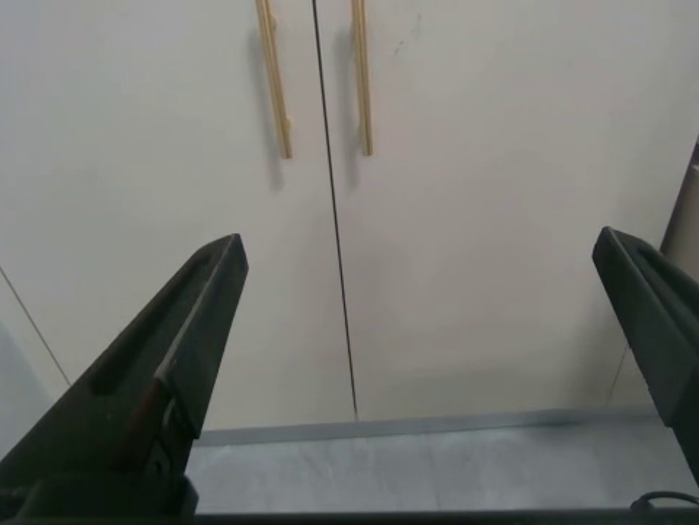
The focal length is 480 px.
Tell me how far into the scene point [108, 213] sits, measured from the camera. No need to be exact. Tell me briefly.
Point [108, 213] has a depth from the camera of 535 millimetres.
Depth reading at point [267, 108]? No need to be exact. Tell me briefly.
Along the camera's viewing axis, point [267, 108] is 473 millimetres out.
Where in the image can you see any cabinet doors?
[506, 220]
